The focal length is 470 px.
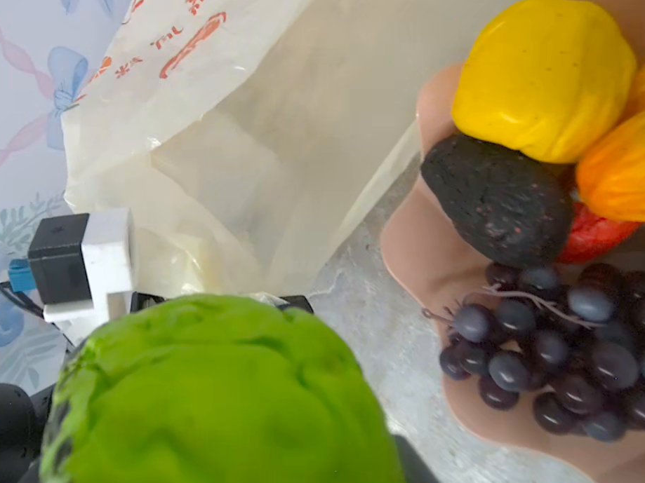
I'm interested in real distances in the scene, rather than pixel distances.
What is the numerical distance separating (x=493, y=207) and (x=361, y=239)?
0.17 meters

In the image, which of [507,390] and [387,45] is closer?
[507,390]

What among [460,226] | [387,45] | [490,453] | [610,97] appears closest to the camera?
[610,97]

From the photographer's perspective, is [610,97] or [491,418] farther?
[491,418]

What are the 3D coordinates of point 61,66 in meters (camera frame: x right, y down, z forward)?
(-0.387, -0.243, 0.619)

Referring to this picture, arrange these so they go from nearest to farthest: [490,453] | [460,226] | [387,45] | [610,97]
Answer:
1. [610,97]
2. [460,226]
3. [490,453]
4. [387,45]

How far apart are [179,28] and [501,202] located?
201mm

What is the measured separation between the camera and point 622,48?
0.790 feet

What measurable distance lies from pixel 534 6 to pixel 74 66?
2.068 feet

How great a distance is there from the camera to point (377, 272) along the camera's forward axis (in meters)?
0.40

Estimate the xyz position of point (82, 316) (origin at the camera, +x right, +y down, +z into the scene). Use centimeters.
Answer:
(-11.4, 3.3, 20.9)

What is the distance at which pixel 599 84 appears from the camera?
0.24 meters

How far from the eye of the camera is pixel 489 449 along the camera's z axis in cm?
34.9

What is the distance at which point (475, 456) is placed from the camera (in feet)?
1.16

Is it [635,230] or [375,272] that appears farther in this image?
[375,272]

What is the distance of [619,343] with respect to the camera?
0.821 ft

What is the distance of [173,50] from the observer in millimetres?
264

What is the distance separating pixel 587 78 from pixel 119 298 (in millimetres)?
231

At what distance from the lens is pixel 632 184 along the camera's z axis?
22.4cm

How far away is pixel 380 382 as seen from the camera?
396 millimetres

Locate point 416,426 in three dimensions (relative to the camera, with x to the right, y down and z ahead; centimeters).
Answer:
(6.2, 12.4, 37.8)

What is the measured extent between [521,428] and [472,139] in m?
0.14

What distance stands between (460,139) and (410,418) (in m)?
0.20
